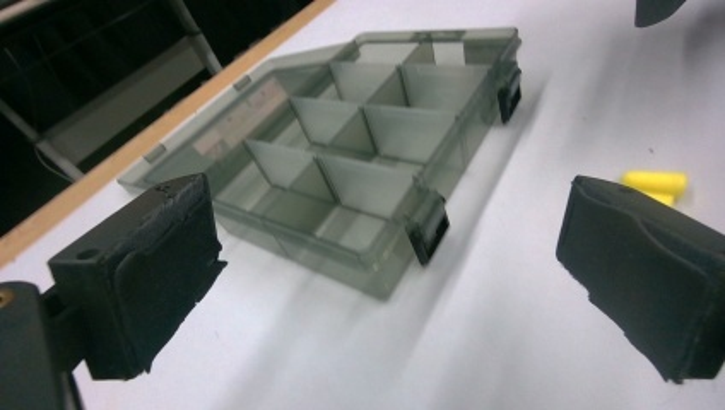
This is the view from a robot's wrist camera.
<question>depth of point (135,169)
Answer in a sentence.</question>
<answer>From the viewpoint of this photo, point (135,169) is 325 millimetres away.</answer>
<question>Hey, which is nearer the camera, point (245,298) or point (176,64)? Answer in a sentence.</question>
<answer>In the depth comparison of point (245,298) and point (176,64), the closer one is point (245,298).</answer>
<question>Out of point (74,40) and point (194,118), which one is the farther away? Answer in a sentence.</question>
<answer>Given point (74,40) and point (194,118), the farther one from the lens is point (74,40).</answer>
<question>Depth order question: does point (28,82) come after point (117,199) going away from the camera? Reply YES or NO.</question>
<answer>YES</answer>
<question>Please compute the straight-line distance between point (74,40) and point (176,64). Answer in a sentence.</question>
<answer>Going straight from point (74,40) to point (176,64) covers 368 millimetres.</answer>
